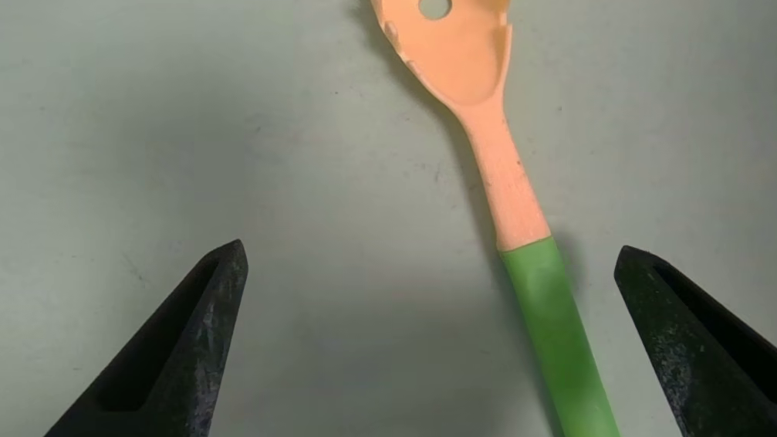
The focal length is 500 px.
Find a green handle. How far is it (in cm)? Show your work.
Pixel: (534, 264)
Opposite edges: (545, 380), (595, 363)
Span in pixels = sqrt((595 - 545)^2 + (380 - 363)^2) = 53 px
Real span: about 1.4 cm
Distance = focal length * real span / span in pixels = 500 * 1.4 / 53 = 13.2 cm
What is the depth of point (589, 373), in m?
0.14
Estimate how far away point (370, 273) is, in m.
0.15
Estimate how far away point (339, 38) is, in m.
0.15
